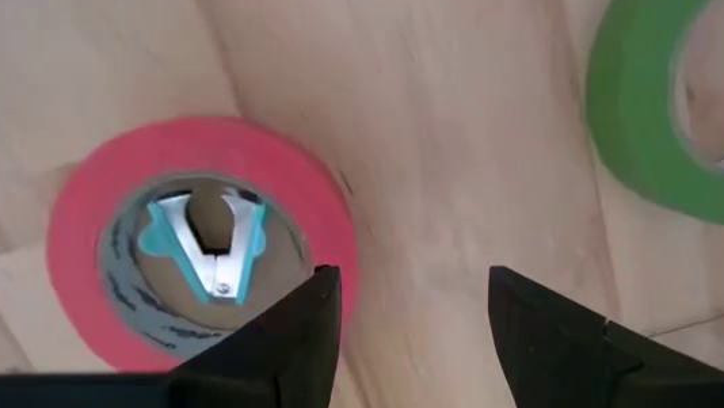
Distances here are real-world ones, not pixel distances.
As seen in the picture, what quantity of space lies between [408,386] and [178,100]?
0.558 feet

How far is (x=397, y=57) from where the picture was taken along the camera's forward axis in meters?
0.180

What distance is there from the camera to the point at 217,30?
0.574ft

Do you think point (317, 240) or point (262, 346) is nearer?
point (262, 346)

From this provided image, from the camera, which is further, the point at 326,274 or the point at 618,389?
the point at 326,274

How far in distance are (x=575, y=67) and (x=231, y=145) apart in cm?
14.5

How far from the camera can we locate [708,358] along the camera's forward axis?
219 millimetres

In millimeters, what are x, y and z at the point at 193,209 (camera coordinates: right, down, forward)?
(-67, 2, 176)

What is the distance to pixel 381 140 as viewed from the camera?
188 millimetres

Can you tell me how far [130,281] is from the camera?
185mm

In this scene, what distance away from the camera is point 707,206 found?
0.176 metres

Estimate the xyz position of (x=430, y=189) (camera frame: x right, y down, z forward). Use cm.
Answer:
(3.0, -0.7, 19.4)

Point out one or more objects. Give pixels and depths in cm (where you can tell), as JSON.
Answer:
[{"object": "blue stapler remover", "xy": [223, 273], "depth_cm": 18.2}, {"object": "red tape ring", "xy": [76, 222]}]

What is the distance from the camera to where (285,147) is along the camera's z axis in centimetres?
16.3

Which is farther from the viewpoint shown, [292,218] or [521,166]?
[521,166]

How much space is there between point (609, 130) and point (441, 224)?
0.079m

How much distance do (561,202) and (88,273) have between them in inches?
7.92

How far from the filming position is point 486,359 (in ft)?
0.710
